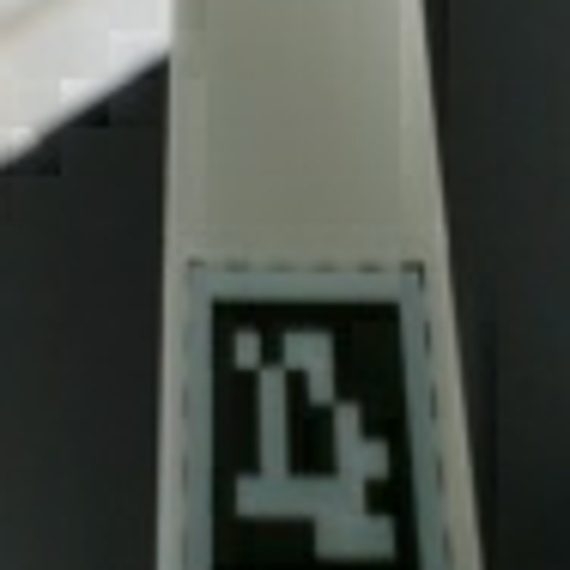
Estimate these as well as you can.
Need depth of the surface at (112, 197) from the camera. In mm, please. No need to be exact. Roughly 333 mm from the viewpoint.
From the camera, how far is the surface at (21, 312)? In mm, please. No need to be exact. That's 348 mm.
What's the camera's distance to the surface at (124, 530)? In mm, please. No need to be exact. Maybe 409 mm.
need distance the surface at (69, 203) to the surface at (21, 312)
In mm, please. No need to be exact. Roughly 35 mm in a straight line.
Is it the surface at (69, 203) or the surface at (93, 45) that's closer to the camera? The surface at (93, 45), it seems.
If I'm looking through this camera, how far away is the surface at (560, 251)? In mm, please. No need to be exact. About 384 mm.
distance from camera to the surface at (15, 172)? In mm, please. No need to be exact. About 322 mm from the camera.
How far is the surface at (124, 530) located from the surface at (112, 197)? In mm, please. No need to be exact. Roughly 108 mm in a straight line.
